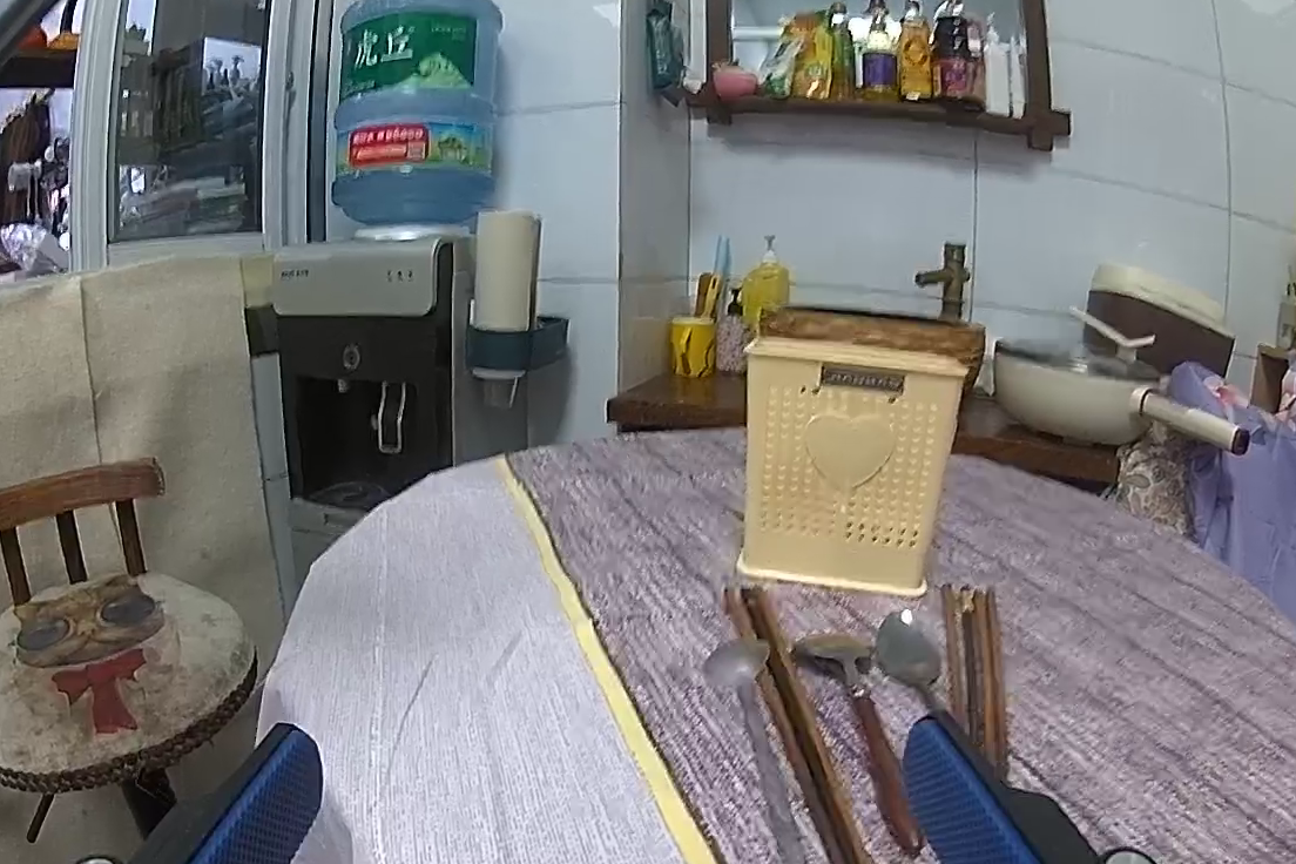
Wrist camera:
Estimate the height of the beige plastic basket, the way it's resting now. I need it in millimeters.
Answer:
I'd say 149 millimetres.
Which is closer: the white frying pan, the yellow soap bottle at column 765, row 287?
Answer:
The white frying pan is closer to the camera.
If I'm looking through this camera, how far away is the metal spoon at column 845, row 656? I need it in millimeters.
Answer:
Looks like 355 millimetres.
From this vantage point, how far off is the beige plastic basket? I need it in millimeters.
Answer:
Maybe 430 millimetres.
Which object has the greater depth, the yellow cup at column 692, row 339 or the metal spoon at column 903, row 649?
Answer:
The more distant is the yellow cup.
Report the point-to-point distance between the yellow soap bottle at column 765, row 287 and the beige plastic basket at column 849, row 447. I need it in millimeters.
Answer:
Around 991 millimetres.
